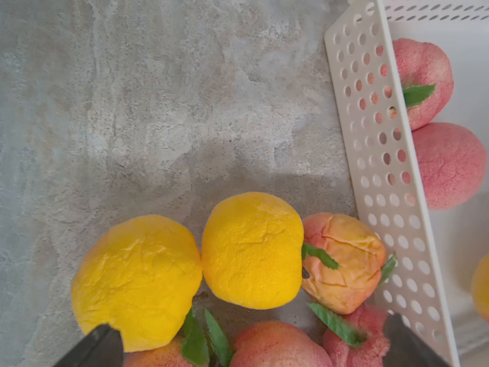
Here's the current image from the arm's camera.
Q: If a banner gradually covered the image from the bottom up, which of the orange-yellow peach at 341,287 or the pink peach at 422,61 would be hidden first?
1. the orange-yellow peach
2. the pink peach
A: 1
Q: In the camera image, if the gripper moves a little to the right, is it moving toward or away from the pink peach at 422,61?
1. away from
2. toward
A: 2
Q: Zoomed in at the bottom of this image and scrolling up, which of the orange-yellow peach at 341,287 or the pink peach at 422,61 comes into view first?
1. the pink peach
2. the orange-yellow peach
A: 2
Q: Which answer, left or right, is the mistaken side of the gripper where the pink peach at 422,61 sits in the camera view?
1. left
2. right
A: 1
